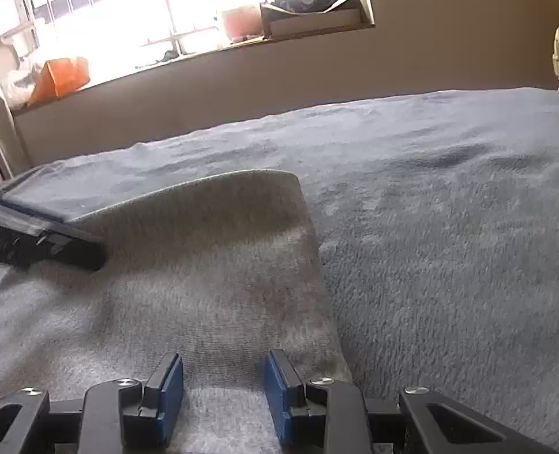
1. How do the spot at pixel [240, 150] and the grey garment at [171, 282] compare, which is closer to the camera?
The grey garment at [171, 282]
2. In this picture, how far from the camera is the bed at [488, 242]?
28 cm
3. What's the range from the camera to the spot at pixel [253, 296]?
17 cm
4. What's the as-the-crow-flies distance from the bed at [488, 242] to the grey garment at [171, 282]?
21 cm
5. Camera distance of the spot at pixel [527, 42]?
120 cm
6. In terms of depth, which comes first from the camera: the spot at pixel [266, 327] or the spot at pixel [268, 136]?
The spot at pixel [266, 327]
